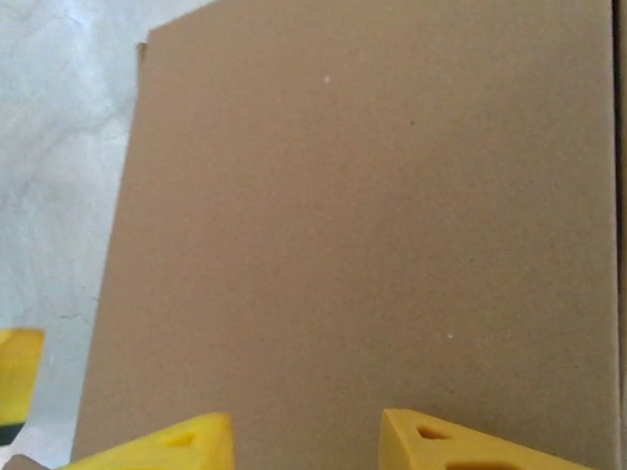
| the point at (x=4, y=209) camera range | 37.1 centimeters |
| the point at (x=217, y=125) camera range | 14.2 centimeters |
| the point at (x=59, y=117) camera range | 32.2 centimeters |
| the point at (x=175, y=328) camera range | 13.4 centimeters |
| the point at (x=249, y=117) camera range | 13.5 centimeters |
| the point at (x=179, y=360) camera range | 13.1 centimeters |
